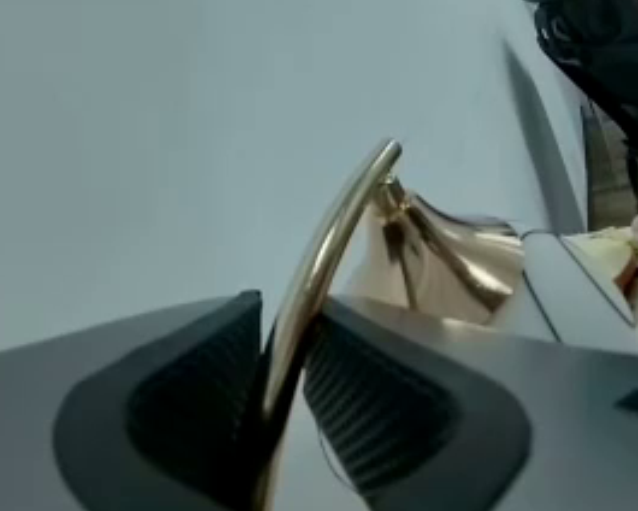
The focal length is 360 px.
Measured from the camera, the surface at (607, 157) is 153 centimetres away.
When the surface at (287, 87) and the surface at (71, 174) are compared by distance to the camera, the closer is the surface at (71, 174).
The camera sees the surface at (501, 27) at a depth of 77 centimetres.
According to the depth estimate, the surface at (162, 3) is 19 centimetres from the camera.
